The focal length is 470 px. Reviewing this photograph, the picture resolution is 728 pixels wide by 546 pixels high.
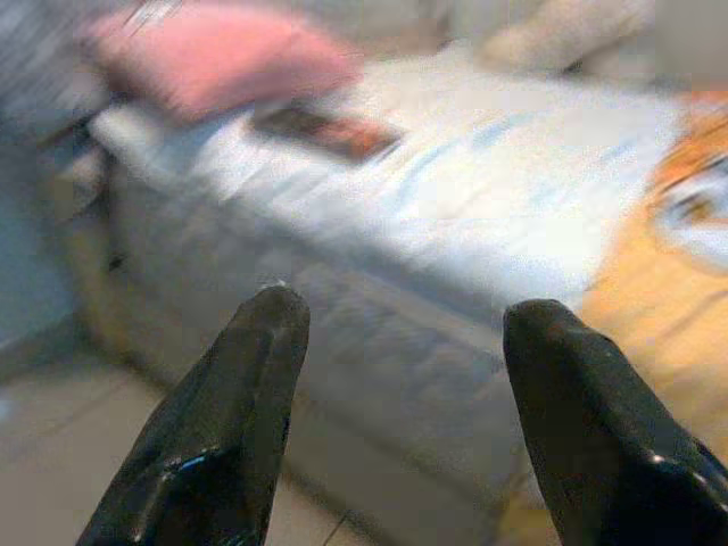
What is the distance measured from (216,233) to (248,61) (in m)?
0.26

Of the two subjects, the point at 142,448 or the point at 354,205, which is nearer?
the point at 142,448

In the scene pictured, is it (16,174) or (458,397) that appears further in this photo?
(16,174)

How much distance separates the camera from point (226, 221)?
2.072 feet

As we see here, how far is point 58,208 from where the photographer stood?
83.9cm

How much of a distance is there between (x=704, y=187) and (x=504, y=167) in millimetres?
256

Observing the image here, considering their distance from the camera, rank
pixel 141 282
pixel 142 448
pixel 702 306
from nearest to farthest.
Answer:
1. pixel 142 448
2. pixel 702 306
3. pixel 141 282

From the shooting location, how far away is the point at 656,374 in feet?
1.33

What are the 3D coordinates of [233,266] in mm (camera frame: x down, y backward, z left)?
(-11, -660, 194)

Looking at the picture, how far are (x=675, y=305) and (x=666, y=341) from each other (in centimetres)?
4.3

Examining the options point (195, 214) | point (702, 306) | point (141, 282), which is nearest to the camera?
point (702, 306)

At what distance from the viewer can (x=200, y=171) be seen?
64.6 cm

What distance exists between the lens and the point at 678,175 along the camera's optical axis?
67.3cm

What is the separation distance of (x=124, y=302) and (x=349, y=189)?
1.868ft

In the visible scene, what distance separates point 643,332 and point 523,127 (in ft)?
1.74

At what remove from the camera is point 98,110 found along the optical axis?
71.4 centimetres

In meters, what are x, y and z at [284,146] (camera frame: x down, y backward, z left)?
(-0.182, -0.655, 0.120)

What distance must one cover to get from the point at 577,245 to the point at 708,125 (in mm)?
768

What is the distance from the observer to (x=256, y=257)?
62.8 centimetres

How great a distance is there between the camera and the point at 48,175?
790mm

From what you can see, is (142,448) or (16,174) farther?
(16,174)

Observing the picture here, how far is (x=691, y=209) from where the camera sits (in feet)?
1.85

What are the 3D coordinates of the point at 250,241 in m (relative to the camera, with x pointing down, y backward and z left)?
(-0.044, -0.623, 0.160)
